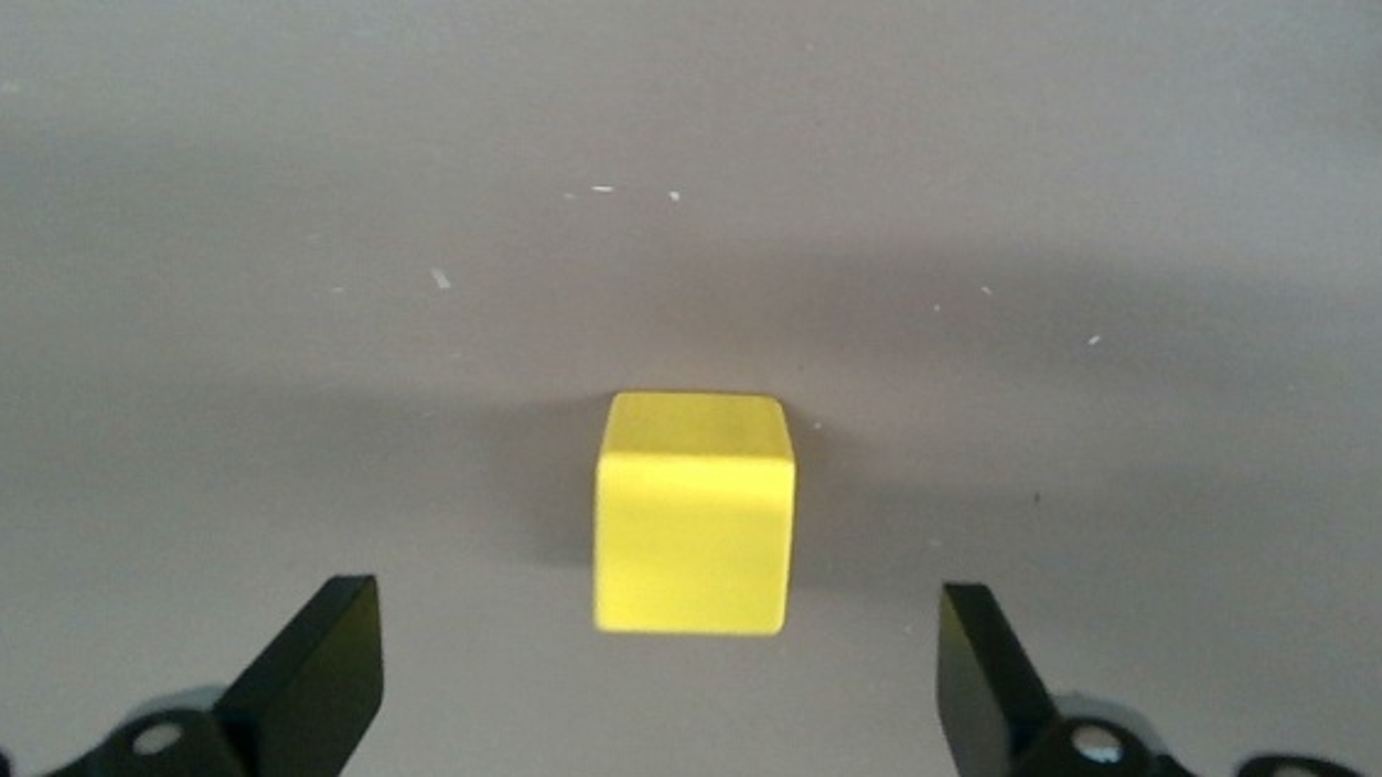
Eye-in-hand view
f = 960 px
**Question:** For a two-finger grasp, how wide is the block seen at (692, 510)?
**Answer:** That'd be about 2.0 inches.

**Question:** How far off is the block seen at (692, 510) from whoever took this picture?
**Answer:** I'd estimate 9.4 inches.

